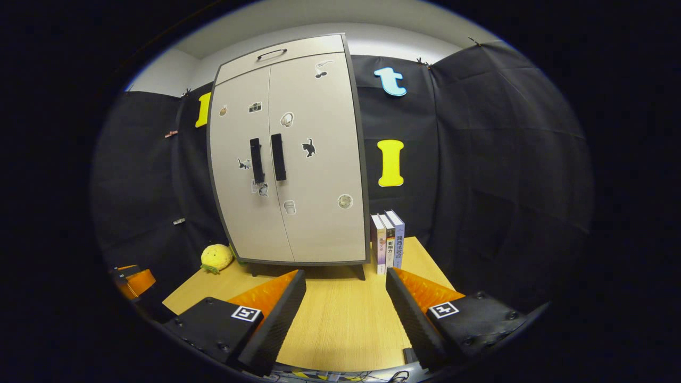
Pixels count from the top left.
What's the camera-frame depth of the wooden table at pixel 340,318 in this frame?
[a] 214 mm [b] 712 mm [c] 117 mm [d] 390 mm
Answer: d
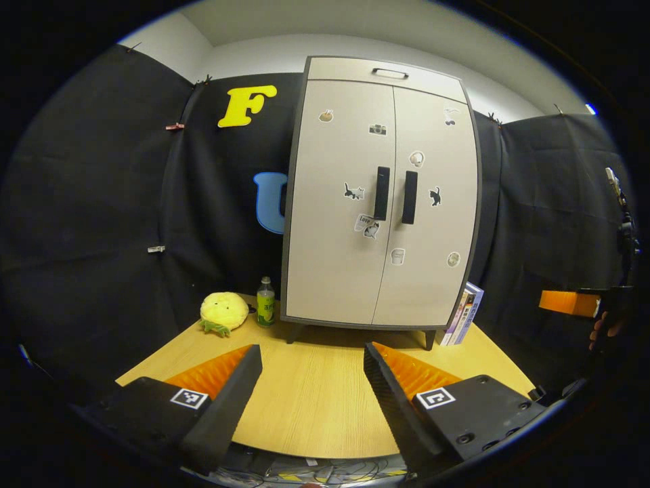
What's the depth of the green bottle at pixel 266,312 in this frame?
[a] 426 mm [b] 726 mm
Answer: b
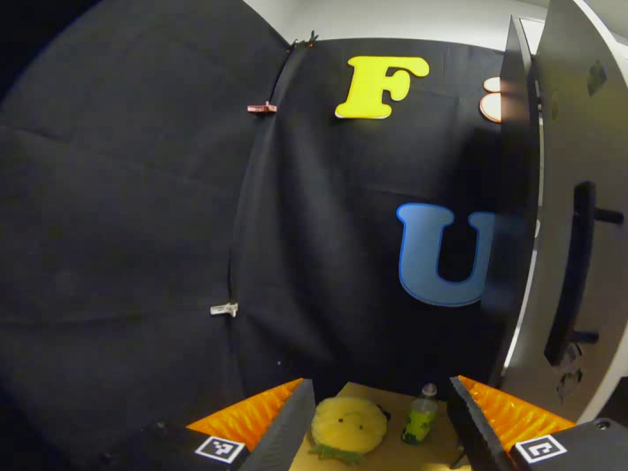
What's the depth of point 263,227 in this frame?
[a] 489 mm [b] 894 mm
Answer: b
